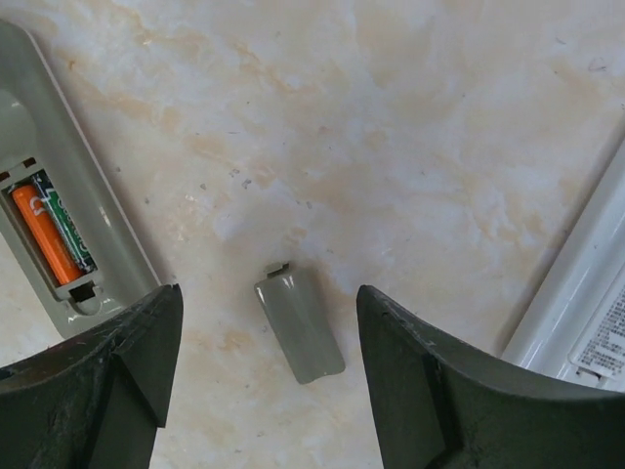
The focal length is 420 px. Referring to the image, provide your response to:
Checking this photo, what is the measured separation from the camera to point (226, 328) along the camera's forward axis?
0.193m

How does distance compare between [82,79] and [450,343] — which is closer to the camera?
[450,343]

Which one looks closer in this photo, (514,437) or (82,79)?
(514,437)

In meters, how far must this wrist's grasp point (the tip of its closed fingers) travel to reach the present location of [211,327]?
0.059

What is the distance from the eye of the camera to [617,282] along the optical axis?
0.170 m

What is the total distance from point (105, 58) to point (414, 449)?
17.8cm

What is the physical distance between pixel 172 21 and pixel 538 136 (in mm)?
157

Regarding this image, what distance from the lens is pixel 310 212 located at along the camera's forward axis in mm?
184

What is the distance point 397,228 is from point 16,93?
0.162 meters

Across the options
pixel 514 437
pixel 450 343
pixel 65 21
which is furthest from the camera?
pixel 65 21

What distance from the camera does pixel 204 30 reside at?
0.168 meters

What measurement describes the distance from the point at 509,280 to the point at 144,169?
0.167m

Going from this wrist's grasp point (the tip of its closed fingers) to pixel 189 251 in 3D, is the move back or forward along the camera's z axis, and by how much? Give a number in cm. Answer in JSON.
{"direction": "forward", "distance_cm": 3.8}

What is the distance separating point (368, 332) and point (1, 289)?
17.3 centimetres

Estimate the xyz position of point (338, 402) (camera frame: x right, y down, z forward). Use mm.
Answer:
(12, 80, 202)

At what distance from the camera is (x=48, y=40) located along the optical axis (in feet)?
0.547

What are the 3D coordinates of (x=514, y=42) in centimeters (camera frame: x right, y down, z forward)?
(7.9, -7.6, 17.3)

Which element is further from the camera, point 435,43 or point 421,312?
point 421,312

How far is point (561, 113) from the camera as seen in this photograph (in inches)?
7.05

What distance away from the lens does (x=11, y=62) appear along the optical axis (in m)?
0.151

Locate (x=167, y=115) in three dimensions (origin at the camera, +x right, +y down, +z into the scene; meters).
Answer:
(-0.061, -0.050, 0.174)

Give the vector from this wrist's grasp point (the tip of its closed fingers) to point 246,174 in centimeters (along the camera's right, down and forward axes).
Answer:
(-1.2, -4.7, 3.2)

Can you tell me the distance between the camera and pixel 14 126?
152mm

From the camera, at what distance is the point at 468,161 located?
0.596 ft

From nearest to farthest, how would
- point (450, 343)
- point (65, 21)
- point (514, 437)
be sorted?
point (514, 437) < point (450, 343) < point (65, 21)

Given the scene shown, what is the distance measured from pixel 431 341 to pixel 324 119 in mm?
109

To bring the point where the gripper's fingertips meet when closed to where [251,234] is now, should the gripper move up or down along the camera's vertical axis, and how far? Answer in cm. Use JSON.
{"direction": "up", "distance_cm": 2.1}
